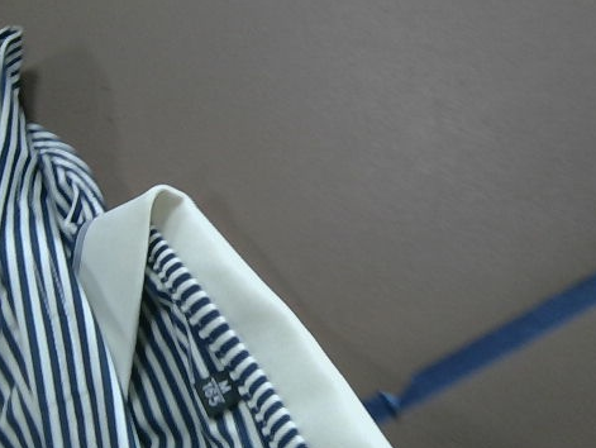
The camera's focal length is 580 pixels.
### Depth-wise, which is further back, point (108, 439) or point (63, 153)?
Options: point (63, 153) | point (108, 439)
point (63, 153)

